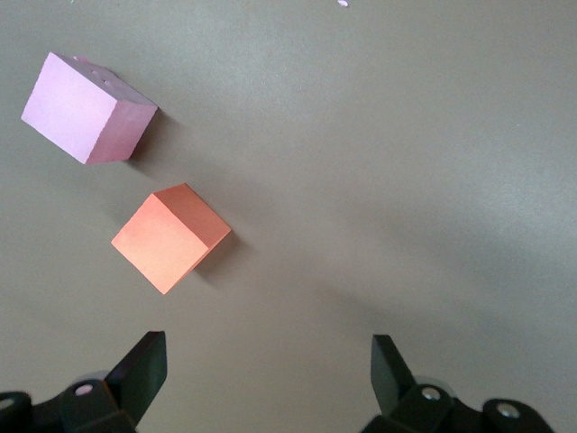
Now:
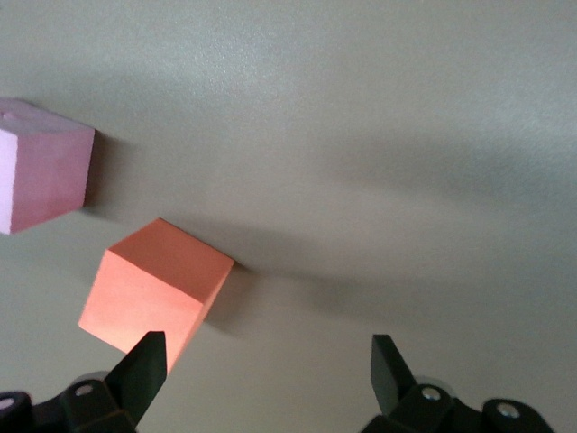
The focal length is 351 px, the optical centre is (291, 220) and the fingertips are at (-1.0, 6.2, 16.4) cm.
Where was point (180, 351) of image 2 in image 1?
[180, 279]
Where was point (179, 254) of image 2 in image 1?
[196, 212]
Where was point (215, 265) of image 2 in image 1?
[219, 227]
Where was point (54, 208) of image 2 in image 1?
[113, 155]
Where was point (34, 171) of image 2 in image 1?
[115, 126]
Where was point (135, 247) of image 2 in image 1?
[169, 197]
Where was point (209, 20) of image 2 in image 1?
[264, 59]
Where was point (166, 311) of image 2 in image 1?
[180, 246]
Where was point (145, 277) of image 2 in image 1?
[173, 219]
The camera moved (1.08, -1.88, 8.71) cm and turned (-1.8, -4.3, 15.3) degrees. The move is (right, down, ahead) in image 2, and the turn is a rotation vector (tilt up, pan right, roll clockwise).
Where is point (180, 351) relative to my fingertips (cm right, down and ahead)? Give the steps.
Same point in image 1: (180, 279)
Lens distortion: small
Without the rotation = (180, 279) rotated by (1.8, 4.3, -15.3) degrees = (226, 290)
Disparity in y = 290 − 351 = -61 px
Pixels from centre = 290 − 220 = 70 px
Depth = (focal length × move down − pixels from centre × move ahead) ÷ disparity = (351 × (-1.88) − 70 × 8.71) ÷ (-61) = (-659.88 − 609.7) ÷ (-61) = -1269.58 ÷ (-61) = 20.8 cm
Right of the camera = (x − centre x) × depth ÷ focal length = (180 − 291) × 20.8 ÷ 351 = -6.6 cm
Down from the camera = (y − centre y) × depth ÷ focal length = (351 − 220) × 20.8 ÷ 351 = 7.8 cm
From the fingertips = (right, down, depth) − fingertips = (-6.6, 7.8, 20.8) − (-1.0, 6.2, 16.4) = (-5.6, 1.6, 4.4) cm
Would closing now pinch that exact spot? no
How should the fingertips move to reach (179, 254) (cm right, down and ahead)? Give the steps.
Same point in image 1: (196, 212)
Lens distortion: small
Without the rotation = (196, 212) rotated by (1.8, 4.3, -15.3) degrees = (223, 223)
Disparity in x = 223 − 179 = 44 px
Pixels from centre = 223 − 291 = -68 px
Depth = (focal length × move right − pixels from centre × move ahead) ÷ disparity = (351 × 1.08 − (-68) × 8.71) ÷ 44 = (379.08 − (-592.28)) ÷ 44 = 971.36 ÷ 44 = 22.1 cm
Right of the camera = (x − centre x) × depth ÷ focal length = (179 − 291) × 22.1 ÷ 351 = -7.1 cm
Down from the camera = (y − centre y) × depth ÷ focal length = (254 − 220) × 22.1 ÷ 351 = 2.1 cm
From the fingertips = (right, down, depth) − fingertips = (-7.1, 2.1, 22.1) − (-1.0, 6.2, 16.4) = (-6.1, -4.1, 5.7) cm
Would closing now pinch that exact spot? no
